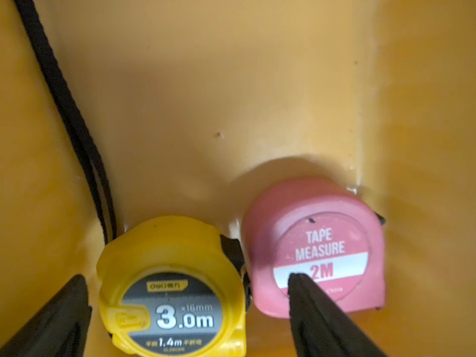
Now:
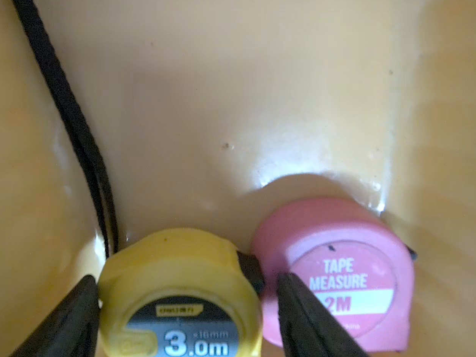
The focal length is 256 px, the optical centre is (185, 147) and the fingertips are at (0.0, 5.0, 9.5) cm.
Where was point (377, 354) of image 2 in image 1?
[360, 313]
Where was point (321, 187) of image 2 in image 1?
[302, 168]
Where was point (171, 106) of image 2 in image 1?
[165, 101]
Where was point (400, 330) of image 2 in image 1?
[377, 288]
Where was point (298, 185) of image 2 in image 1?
[282, 168]
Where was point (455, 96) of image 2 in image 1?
[410, 80]
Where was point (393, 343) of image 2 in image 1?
[372, 301]
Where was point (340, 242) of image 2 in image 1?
[319, 214]
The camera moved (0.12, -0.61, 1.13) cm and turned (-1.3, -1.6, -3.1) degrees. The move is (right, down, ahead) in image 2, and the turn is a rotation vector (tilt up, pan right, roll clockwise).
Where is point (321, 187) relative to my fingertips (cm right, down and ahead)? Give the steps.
Match in image 1: (302, 168)
Lens distortion: small
With the camera's turn undone = (302, 168) rotated by (1.3, 1.6, 3.1) degrees = (309, 169)
Parallax in y = 169 − 187 = -18 px
Pixels from centre = 169 − 147 = 22 px
Depth = (focal length × move down − pixels from centre × move ahead) ÷ parallax = (256 × (-0.61) − 22 × 1.13) ÷ (-18) = (-156.16 − 24.86) ÷ (-18) = -181.02 ÷ (-18) = 10.1 cm
Right of the camera = (x − centre x) × depth ÷ focal length = (321 − 185) × 10.1 ÷ 256 = 5.4 cm
Down from the camera = (y − centre y) × depth ÷ focal length = (187 − 147) × 10.1 ÷ 256 = 1.6 cm
Offset = (right, down, depth) − fingertips = (5.4, 1.6, 10.1) − (0.0, 5.0, 9.5) = (5.4, -3.4, 0.6) cm
Would the fingertips close on that exact spot? no
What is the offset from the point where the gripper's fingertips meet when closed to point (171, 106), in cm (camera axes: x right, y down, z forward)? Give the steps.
Match in image 1: (165, 101)
Lens distortion: small, but non-square pixels can throw off triangulation
Depth ≈ 9.8 cm
Right of the camera = (x − centre x) × depth ÷ focal length = (171 − 185) × 9.8 ÷ 256 = -0.5 cm
Down from the camera = (y − centre y) × depth ÷ focal length = (106 − 147) × 9.8 ÷ 256 = -1.6 cm
Offset = (right, down, depth) − fingertips = (-0.5, -1.6, 9.8) − (0.0, 5.0, 9.5) = (-0.5, -6.6, 0.3) cm
Would the fingertips close on that exact spot? no
